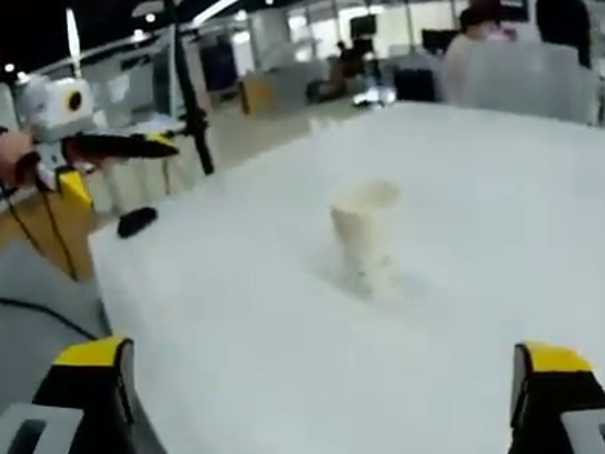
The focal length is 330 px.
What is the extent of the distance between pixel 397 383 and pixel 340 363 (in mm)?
56

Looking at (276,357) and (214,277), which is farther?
(214,277)

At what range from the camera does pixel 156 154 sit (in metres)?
0.360

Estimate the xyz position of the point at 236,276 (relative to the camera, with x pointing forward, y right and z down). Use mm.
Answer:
(424, -88, 66)

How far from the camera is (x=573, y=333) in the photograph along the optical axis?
0.223 metres

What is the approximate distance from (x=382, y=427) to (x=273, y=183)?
54.4 cm

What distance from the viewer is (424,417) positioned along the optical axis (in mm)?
212

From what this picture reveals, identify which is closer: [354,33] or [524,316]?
[524,316]

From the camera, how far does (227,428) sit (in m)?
0.235

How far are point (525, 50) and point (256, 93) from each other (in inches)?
191.47

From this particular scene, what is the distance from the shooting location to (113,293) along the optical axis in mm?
433

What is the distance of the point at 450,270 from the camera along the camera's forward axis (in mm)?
353

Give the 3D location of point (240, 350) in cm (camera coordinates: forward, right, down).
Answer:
(31.4, -6.3, 12.6)

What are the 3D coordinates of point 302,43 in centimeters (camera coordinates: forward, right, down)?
(498.8, -3.0, -313.6)

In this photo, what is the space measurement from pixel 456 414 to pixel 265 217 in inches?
16.93

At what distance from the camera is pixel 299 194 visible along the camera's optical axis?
61.1 centimetres

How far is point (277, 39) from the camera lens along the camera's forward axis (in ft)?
16.323

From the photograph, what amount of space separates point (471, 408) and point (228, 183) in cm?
65.7

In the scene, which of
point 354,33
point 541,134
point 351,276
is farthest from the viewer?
point 354,33

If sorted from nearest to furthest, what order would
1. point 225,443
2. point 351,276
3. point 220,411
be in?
point 225,443 < point 220,411 < point 351,276

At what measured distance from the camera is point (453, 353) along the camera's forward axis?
257 millimetres

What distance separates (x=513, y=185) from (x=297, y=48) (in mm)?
5452

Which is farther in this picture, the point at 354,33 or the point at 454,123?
the point at 354,33
